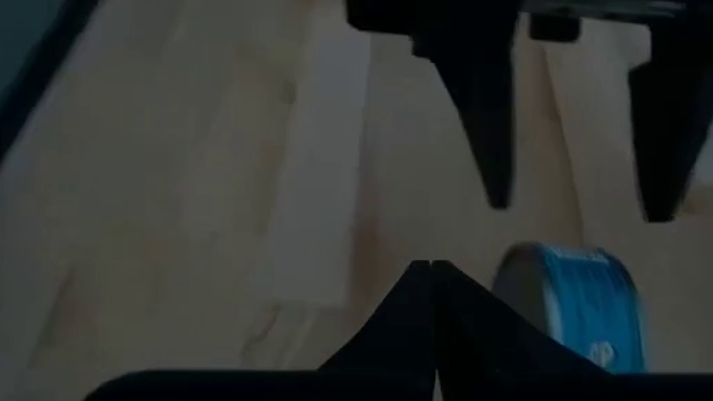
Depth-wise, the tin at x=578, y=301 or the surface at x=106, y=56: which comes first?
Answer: tin at x=578, y=301
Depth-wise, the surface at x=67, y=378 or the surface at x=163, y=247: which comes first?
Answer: surface at x=67, y=378
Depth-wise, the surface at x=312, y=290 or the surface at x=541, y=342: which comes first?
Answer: surface at x=541, y=342
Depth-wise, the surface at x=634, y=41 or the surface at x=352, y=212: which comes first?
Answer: surface at x=352, y=212
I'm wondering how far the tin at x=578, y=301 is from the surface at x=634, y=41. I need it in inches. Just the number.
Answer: 12.5
